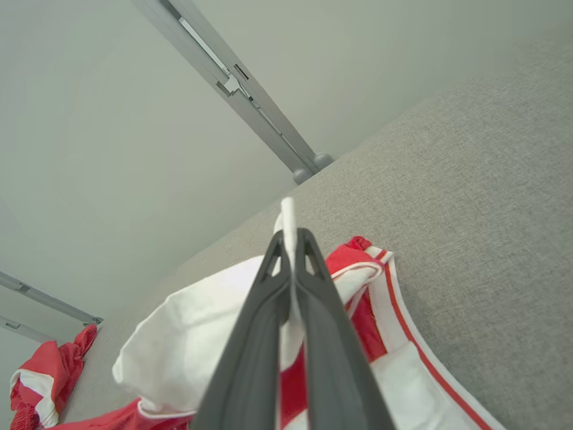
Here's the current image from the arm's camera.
Q: Tell me which of the spot at (519, 234) and the spot at (79, 125) is more distant from the lens. Format: JSON
A: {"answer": "spot at (79, 125)"}
Q: Between the spot at (483, 393) and the spot at (338, 117), how much farther out is the latter? Answer in centimeters. Format: JSON
A: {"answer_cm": 48.3}
Q: What depth would a depth sensor at the camera report for the metal rail @ (259, 114)? Answer in centimeters. Format: JSON
A: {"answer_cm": 61.5}
Q: what depth is the spot at (286, 95) at
Answer in centimeters. Format: JSON
A: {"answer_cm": 59.0}
Q: How far away from the viewer does the spot at (90, 362) sit? Answer in centimeters. Format: JSON
A: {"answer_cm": 47.1}
Q: What's the z-distance of the spot at (48, 20) from the camera? Answer in centimeters. Format: JSON
A: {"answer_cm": 49.5}
